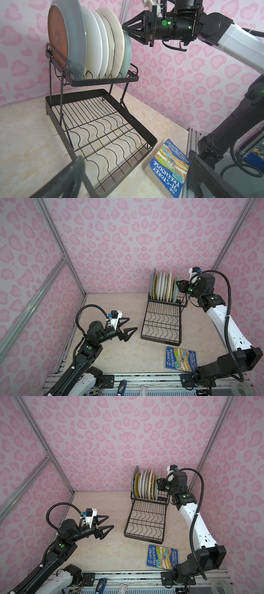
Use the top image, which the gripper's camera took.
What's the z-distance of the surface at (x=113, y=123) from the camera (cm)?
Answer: 52.5 centimetres.
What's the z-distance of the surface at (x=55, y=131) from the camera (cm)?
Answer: 43.0 centimetres.
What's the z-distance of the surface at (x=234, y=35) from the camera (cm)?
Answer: 26.3 centimetres.
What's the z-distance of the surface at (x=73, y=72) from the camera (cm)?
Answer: 27.8 centimetres.
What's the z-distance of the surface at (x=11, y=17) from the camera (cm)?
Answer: 38.5 centimetres.
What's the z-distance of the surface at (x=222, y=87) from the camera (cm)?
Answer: 61.5 centimetres.
